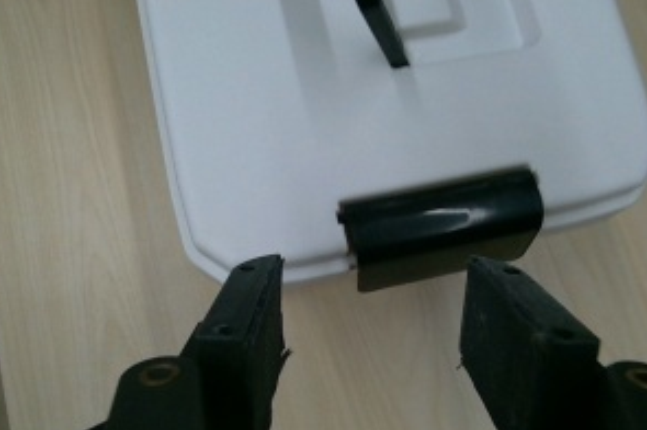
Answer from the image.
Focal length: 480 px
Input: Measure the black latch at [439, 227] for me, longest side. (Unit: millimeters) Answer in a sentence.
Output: In the real world, the longest dimension of the black latch at [439, 227] is about 68 mm.
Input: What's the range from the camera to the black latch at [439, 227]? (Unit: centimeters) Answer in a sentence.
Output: The black latch at [439, 227] has a depth from the camera of 16.3 cm.
